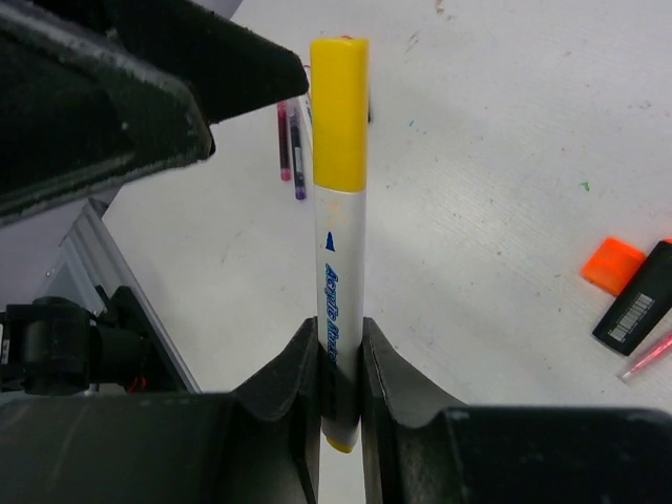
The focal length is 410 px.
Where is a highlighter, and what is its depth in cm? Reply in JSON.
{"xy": [339, 60], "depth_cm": 7.7}
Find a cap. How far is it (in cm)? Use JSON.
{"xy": [616, 259], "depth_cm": 26.8}
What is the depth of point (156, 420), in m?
0.03
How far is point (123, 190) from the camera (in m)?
0.61
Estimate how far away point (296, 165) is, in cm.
43.4
